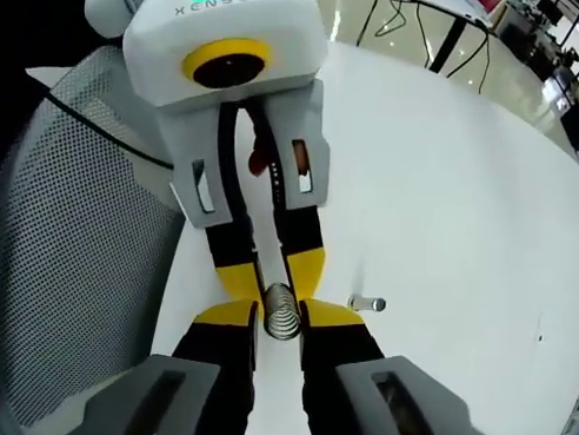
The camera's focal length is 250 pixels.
Distance from the spot at pixel <157, 252> to the metal pin at <366, 303> in centimeters?
Looks like 22.1 cm.

What's the depth to the metal pin at <366, 303> in centimeters?
19.6 cm, roughly.

Measure how far the spot at pixel <201, 133> and the spot at pixel <397, 183> are from each other. Report lengths in centimeters.
It's about 24.6 cm.

How far does the camera sit from the spot at pixel <397, 183> in centimeters?
Roughly 28.2 cm from the viewpoint.

Can you see whether the spot at pixel <299, 395> or the spot at pixel <473, 196> is farther from the camera?
the spot at pixel <473, 196>

Calculate the distance from the spot at pixel <226, 177> to the spot at pixel <473, 196>. Report lengths in centimeters.
34.3 cm

Which is further into the scene, the spot at pixel <357, 151> or the spot at pixel <201, 133>?
That would be the spot at pixel <357, 151>.

